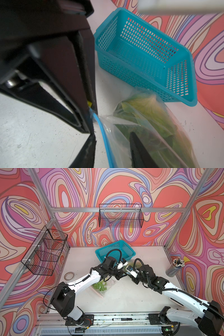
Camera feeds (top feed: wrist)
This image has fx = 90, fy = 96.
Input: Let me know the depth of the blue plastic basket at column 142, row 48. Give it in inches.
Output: 17.8 in
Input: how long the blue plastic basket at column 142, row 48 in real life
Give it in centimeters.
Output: 36.3 cm
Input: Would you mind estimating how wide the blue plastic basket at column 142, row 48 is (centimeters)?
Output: 24.8 cm
